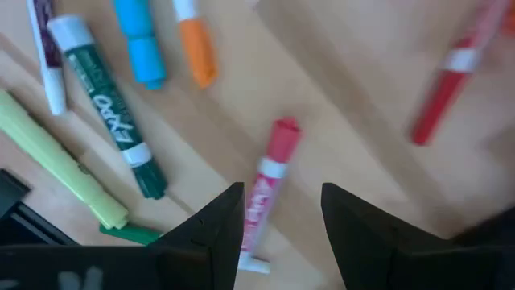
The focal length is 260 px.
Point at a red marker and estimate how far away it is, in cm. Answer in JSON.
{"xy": [463, 56], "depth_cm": 14.1}
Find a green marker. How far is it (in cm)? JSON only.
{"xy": [68, 29], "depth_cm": 14.0}
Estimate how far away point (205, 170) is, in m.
0.19
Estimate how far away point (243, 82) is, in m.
0.16
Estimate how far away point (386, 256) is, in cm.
6.1
